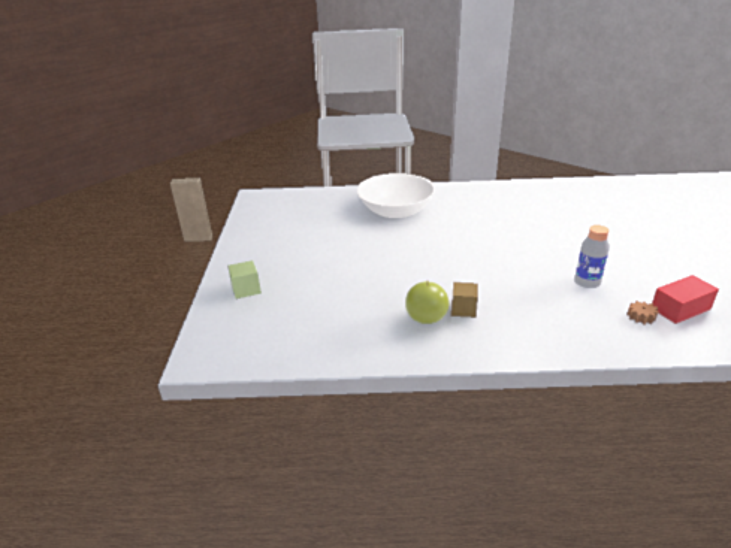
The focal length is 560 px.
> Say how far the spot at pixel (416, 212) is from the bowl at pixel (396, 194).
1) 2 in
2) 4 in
2
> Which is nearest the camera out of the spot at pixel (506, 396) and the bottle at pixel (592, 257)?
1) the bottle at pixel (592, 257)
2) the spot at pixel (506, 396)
1
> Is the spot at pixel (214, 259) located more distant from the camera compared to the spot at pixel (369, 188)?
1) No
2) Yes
1
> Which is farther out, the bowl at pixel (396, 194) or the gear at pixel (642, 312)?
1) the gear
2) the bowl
2
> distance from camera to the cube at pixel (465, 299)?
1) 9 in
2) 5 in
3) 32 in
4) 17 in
3
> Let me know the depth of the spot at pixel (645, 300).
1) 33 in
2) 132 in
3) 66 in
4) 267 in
1
